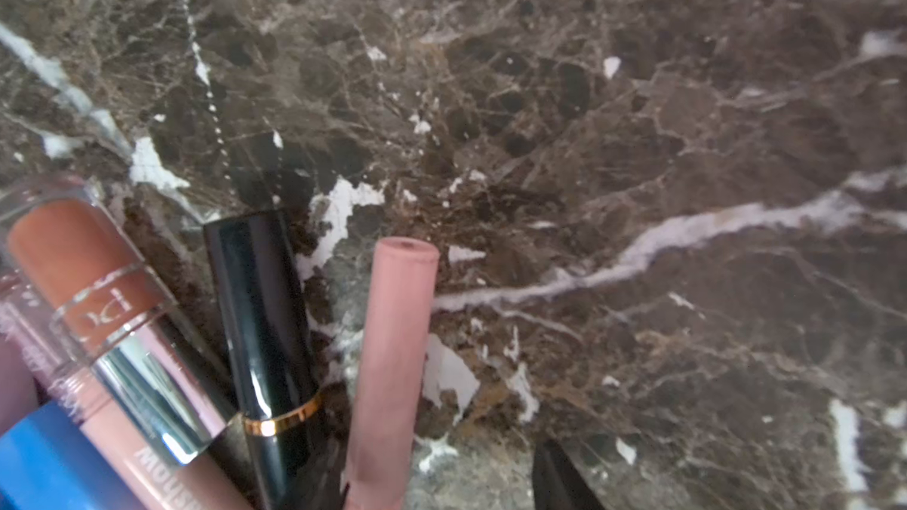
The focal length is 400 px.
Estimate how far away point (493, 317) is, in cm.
11.3
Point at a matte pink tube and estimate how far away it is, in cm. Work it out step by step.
Location: (406, 259)
Edges: (356, 395), (417, 403)
Apparent size = sqrt((417 - 356)^2 + (403 - 395)^2) = 62 px
Actual size: about 1.6 cm
Distance = focal length * actual size / apparent size = 400 * 1.6 / 62 = 10.3 cm
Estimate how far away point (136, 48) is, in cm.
11.0
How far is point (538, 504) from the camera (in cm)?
8.9
